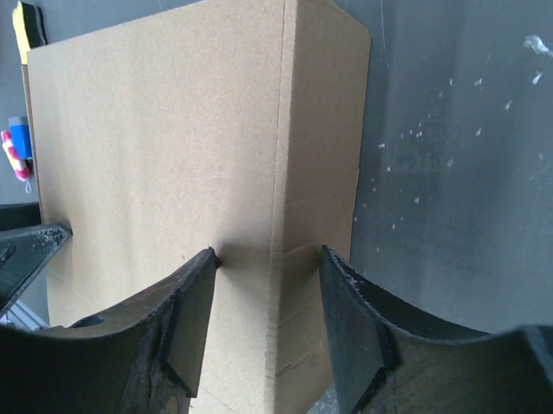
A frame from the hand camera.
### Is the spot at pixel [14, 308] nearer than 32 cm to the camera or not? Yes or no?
No.

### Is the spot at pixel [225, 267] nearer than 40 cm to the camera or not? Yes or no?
Yes.

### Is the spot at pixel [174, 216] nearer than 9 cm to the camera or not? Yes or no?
No.

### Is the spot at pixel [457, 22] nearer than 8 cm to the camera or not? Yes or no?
No.

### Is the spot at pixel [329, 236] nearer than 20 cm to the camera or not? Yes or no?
Yes.

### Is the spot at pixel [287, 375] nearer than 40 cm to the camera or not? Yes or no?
Yes.

